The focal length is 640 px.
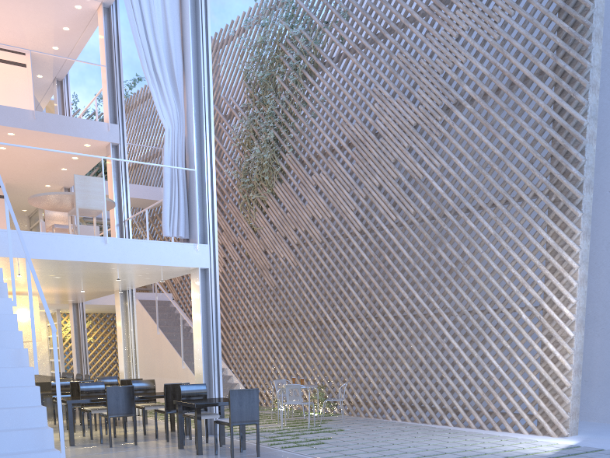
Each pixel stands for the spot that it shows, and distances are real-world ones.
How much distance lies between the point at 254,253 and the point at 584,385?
12.1 ft

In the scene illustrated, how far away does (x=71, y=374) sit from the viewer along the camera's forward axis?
6896 millimetres

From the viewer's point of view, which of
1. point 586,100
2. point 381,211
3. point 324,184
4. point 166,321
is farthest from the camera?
point 166,321

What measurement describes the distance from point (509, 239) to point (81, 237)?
3019mm

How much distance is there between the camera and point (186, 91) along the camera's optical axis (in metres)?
5.07

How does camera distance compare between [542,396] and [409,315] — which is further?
[409,315]

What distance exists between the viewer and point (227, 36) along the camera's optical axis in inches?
322

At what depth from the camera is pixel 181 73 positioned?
5079mm

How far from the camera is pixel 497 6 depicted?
213 inches

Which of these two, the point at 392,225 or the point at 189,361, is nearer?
the point at 392,225

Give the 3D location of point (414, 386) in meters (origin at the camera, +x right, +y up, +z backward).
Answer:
(0.94, -1.29, -5.39)

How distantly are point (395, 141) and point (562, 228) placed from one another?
5.58ft

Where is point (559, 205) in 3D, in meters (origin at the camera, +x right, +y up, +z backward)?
(1.73, 0.13, -4.74)

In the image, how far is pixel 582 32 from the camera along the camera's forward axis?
16.0 feet

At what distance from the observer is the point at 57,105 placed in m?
8.22

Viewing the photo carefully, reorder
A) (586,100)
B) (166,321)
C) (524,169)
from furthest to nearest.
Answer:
(166,321), (524,169), (586,100)

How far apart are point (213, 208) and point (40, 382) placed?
2480 millimetres

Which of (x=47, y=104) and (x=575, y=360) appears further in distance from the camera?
(x=47, y=104)

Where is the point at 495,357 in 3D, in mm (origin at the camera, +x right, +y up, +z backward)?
(1456, -943, -4901)

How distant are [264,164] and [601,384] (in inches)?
155

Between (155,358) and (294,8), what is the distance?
12.9ft

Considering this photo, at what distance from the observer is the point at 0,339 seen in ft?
10.6

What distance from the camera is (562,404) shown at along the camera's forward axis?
442cm
